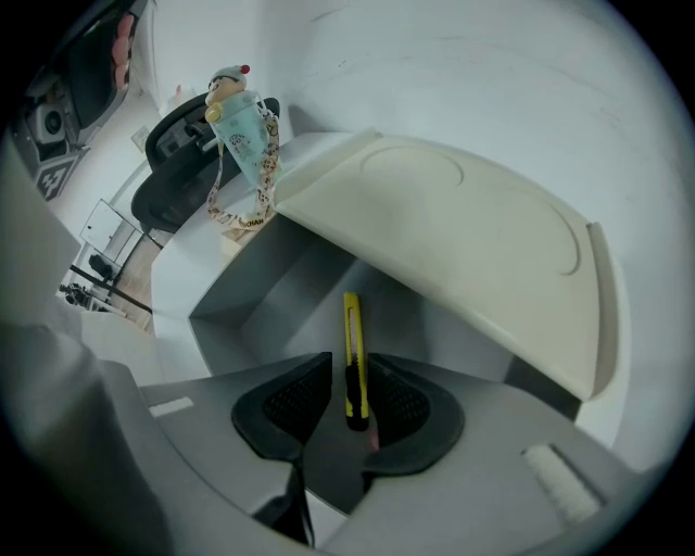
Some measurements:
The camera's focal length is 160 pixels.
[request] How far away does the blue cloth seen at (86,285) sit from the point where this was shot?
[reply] not in this picture
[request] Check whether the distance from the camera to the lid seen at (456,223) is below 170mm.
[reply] yes
